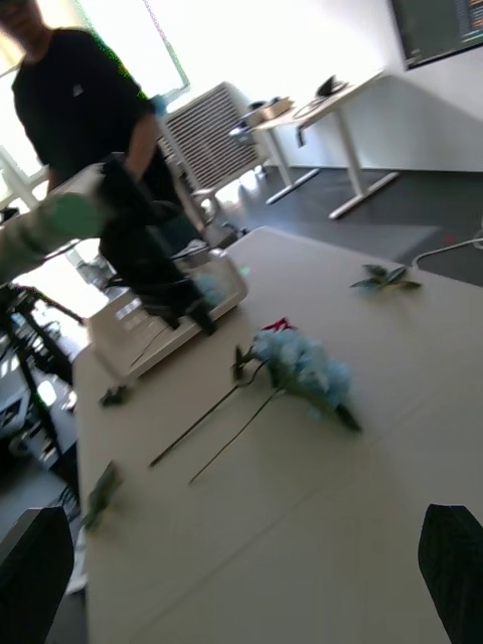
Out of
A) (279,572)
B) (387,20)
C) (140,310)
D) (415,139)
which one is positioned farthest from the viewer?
(415,139)

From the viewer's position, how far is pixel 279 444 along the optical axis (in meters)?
0.569

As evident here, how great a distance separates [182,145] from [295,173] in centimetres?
133.7

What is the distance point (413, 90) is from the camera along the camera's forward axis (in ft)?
7.758

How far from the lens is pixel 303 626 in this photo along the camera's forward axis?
38.2 cm

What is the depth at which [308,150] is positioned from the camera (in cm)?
379.9

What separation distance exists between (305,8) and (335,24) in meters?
0.304

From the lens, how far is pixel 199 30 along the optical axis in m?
4.013

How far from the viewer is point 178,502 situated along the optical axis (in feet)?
1.878

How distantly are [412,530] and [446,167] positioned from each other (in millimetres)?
2708

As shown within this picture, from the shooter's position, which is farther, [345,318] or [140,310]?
[140,310]

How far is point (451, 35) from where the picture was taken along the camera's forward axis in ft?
5.127

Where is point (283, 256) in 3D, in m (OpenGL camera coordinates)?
(0.122, 0.176, -1.038)

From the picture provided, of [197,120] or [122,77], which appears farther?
[197,120]

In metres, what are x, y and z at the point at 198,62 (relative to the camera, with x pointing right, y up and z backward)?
(-0.409, 2.819, -4.235)

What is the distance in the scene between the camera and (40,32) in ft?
3.764

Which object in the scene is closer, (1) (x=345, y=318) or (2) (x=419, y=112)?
(1) (x=345, y=318)

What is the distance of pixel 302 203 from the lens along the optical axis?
3403mm

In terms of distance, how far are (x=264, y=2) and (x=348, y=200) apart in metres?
1.660

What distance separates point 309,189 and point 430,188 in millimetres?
1255

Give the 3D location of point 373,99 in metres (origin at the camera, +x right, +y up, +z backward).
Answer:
(0.935, 1.530, -2.669)

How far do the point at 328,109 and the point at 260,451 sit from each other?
97.36 inches

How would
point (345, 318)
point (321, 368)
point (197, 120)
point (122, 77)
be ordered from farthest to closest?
point (197, 120), point (122, 77), point (345, 318), point (321, 368)
